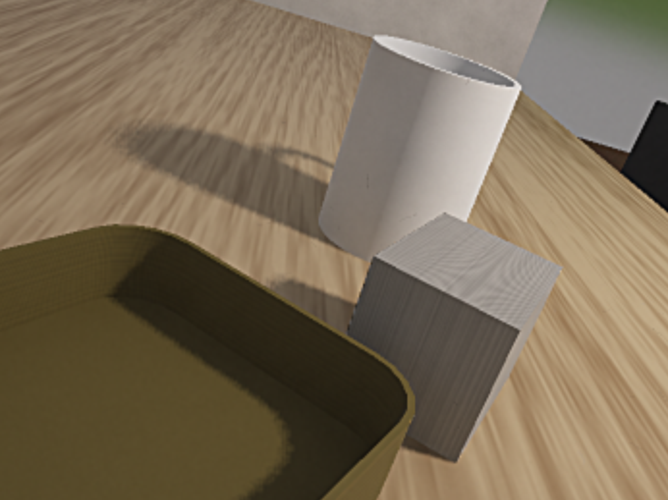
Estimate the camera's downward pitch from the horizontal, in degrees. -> 24°
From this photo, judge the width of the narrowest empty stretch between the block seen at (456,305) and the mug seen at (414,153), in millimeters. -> 51mm
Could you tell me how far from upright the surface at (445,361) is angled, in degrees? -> 0°
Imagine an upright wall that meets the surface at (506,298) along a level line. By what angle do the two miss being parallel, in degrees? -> 90°
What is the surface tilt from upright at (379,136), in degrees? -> 0°
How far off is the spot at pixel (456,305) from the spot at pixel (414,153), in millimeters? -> 128mm
